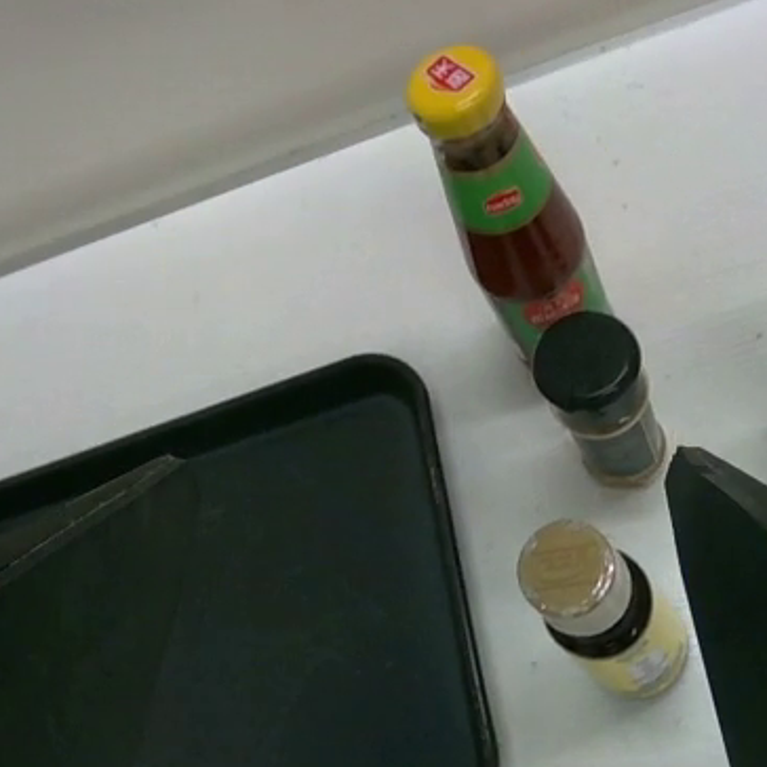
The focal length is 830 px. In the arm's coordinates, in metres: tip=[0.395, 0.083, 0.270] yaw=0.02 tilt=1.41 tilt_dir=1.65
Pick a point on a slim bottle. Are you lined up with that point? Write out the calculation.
Slim bottle: pixel (601, 605)
Where the gripper would land, going straight down: (559, 604)
Error right in the image ≈ 0.010 m
Error up in the image ≈ 0.000 m
Image right, in the arm's axes = (cos(yaw), sin(yaw)) = (cos(0.02), sin(0.02)) = (1.000, 0.020)
Image up, in the arm's axes = (-sin(yaw), cos(yaw)) = (-0.020, 1.000)
Move = error right * image right + error up * image up = 0.010 * (1.000, 0.020) + 0.000 * (-0.020, 1.000) = (0.010, 0.000) m
New position = tip + move = (0.395, 0.083) + (0.010, 0.000) = (0.405, 0.083) m
Distance to move = sqrt(0.010^2 + 0.000^2) = 0.010 m
Lined up (within 0.02 m)? 0.010 < 0.02, so yes
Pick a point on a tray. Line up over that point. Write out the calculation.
Tray: pixel (456, 698)
Where the gripper would land, going straight down: (559, 604)
Error right in the image ≈ -0.084 m
Error up in the image ≈ 0.001 m
Image right, in the arm's axes = (cos(yaw), sin(yaw)) = (cos(0.02), sin(0.02)) = (1.000, 0.020)
Image up, in the arm's axes = (-sin(yaw), cos(yaw)) = (-0.020, 1.000)
Move = error right * image right + error up * image up = -0.084 * (1.000, 0.020) + 0.001 * (-0.020, 1.000) = (-0.084, -0.001) m
New position = tip + move = (0.395, 0.083) + (-0.084, -0.001) = (0.311, 0.082) m
Distance to move = sqrt((-0.084)^2 + (-0.001)^2) = 0.084 m
Lined up already (within 0.02 m)? 0.084 >= 0.02, so no
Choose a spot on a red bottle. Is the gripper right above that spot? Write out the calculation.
Red bottle: pixel (494, 201)
Where the gripper would land, going straight down: (559, 604)
Error right in the image ≈ -0.015 m
Error up in the image ≈ 0.150 m
Image right, in the arm's axes = (cos(yaw), sin(yaw)) = (cos(0.02), sin(0.02)) = (1.000, 0.020)
Image up, in the arm's axes = (-sin(yaw), cos(yaw)) = (-0.020, 1.000)
Move = error right * image right + error up * image up = -0.015 * (1.000, 0.020) + 0.150 * (-0.020, 1.000) = (-0.018, 0.150) m
New position = tip + move = (0.395, 0.083) + (-0.018, 0.150) = (0.377, 0.233) m
Distance to move = sqrt((-0.018)^2 + 0.150^2) = 0.151 m
Lined up (within 0.02 m)? 0.151 >= 0.02, so no
